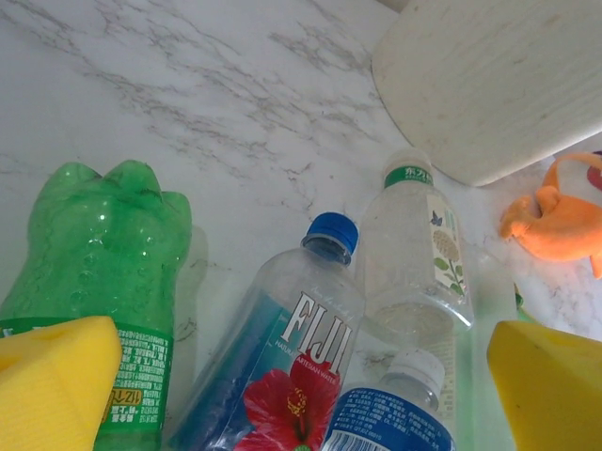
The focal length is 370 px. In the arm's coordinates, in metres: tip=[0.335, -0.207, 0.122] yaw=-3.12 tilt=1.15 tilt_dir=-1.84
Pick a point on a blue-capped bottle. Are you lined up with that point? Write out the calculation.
Blue-capped bottle: pixel (268, 395)
Going straight down, the gripper lands at: (208, 374)
Error right in the image ≈ 0.020 m
Error up in the image ≈ -0.006 m
Image right, in the arm's axes = (cos(yaw), sin(yaw)) = (cos(-3.12), sin(-3.12)) = (-1.000, -0.022)
Image up, in the arm's axes = (-sin(yaw), cos(yaw)) = (0.022, -1.000)
Move = error right * image right + error up * image up = 0.020 * (-1.000, -0.022) + (-0.006) * (0.022, -1.000) = (-0.020, 0.006) m
New position = tip + move = (0.335, -0.207) + (-0.020, 0.006) = (0.315, -0.201) m
Length of the move = sqrt((-0.020)^2 + 0.006^2) = 0.021 m
Lined up (within 0.02 m)? 0.021 >= 0.02, so no
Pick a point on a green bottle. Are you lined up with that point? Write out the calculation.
Green bottle: pixel (109, 237)
Going straight down, the gripper lands at: (208, 374)
Error right in the image ≈ -0.049 m
Error up in the image ≈ 0.041 m
Image right, in the arm's axes = (cos(yaw), sin(yaw)) = (cos(-3.12), sin(-3.12)) = (-1.000, -0.022)
Image up, in the arm's axes = (-sin(yaw), cos(yaw)) = (0.022, -1.000)
Move = error right * image right + error up * image up = -0.049 * (-1.000, -0.022) + 0.041 * (0.022, -1.000) = (0.050, -0.040) m
New position = tip + move = (0.335, -0.207) + (0.050, -0.040) = (0.385, -0.247) m
Length of the move = sqrt(0.050^2 + (-0.040)^2) = 0.064 m
Lined up (within 0.02 m)? 0.064 >= 0.02, so no
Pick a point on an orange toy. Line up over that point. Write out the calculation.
Orange toy: pixel (565, 234)
Going straight down, the gripper lands at: (208, 374)
Error right in the image ≈ 0.384 m
Error up in the image ≈ 0.183 m
Image right, in the arm's axes = (cos(yaw), sin(yaw)) = (cos(-3.12), sin(-3.12)) = (-1.000, -0.022)
Image up, in the arm's axes = (-sin(yaw), cos(yaw)) = (0.022, -1.000)
Move = error right * image right + error up * image up = 0.384 * (-1.000, -0.022) + 0.183 * (0.022, -1.000) = (-0.380, -0.191) m
New position = tip + move = (0.335, -0.207) + (-0.380, -0.191) = (-0.045, -0.398) m
Length of the move = sqrt((-0.380)^2 + (-0.191)^2) = 0.425 m
Lined up to begin with (within 0.02 m)? 0.425 >= 0.02, so no
